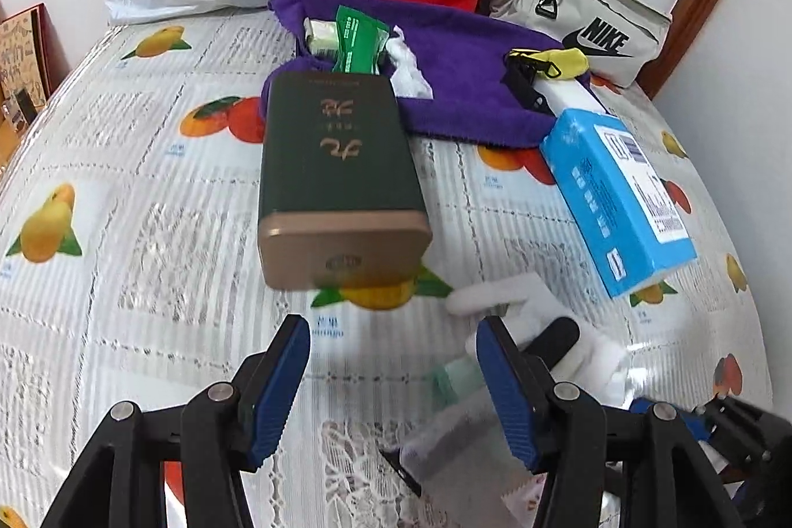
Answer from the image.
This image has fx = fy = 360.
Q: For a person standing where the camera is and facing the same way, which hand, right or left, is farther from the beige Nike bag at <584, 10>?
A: Left
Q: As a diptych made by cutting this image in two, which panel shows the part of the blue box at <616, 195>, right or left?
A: Right
